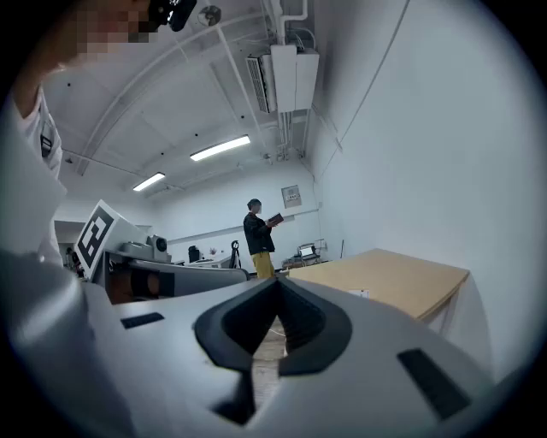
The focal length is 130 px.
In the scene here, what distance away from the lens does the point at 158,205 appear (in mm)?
3894

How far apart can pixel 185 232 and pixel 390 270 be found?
16.264 feet

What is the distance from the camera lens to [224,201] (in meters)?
3.62

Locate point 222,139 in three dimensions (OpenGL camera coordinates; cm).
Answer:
(-125.8, 174.5, -255.3)

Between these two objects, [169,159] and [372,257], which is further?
[169,159]

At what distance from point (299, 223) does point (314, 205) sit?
2.073 feet

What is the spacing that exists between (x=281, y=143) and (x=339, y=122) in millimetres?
1740

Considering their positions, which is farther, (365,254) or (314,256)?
(314,256)

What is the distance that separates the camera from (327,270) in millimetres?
1051

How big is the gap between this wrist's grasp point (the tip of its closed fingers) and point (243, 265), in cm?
387.5

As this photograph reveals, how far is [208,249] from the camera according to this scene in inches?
145.84

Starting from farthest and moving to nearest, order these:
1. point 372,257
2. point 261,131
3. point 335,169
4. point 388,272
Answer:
1. point 261,131
2. point 335,169
3. point 372,257
4. point 388,272

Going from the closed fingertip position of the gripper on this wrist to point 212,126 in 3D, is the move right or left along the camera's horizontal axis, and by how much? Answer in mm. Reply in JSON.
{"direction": "left", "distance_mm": 1335}

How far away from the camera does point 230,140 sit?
2015 millimetres

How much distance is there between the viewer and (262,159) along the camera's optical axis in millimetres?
3332

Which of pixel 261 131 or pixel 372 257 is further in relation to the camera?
pixel 261 131

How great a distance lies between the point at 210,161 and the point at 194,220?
6.371 feet

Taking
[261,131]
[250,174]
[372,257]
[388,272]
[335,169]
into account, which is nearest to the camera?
[388,272]

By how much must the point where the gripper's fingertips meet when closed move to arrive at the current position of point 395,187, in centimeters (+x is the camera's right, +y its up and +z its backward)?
(98.5, 29.1, -73.0)

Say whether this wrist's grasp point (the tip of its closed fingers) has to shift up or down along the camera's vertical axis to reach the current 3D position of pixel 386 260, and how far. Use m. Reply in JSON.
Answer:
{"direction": "down", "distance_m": 0.322}

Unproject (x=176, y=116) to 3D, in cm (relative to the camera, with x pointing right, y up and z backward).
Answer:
(-188.5, 185.5, -165.8)

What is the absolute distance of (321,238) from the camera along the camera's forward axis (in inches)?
130.11

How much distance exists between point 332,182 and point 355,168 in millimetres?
794

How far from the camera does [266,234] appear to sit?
79.44 inches

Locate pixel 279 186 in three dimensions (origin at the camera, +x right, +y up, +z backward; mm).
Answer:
(60, 808, -3476)

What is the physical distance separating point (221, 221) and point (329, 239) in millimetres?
3028

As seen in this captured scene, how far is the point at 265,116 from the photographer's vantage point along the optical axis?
2166 mm
